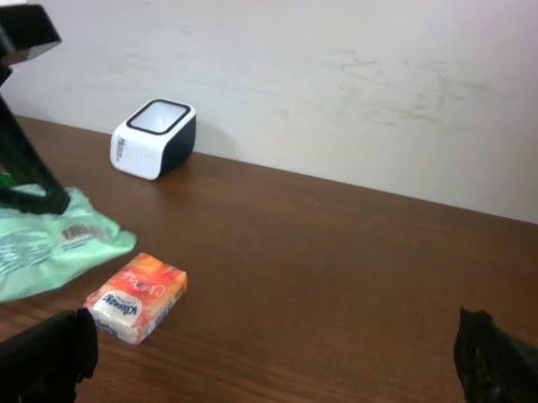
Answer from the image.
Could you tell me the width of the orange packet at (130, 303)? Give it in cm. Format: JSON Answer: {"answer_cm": 7.4}
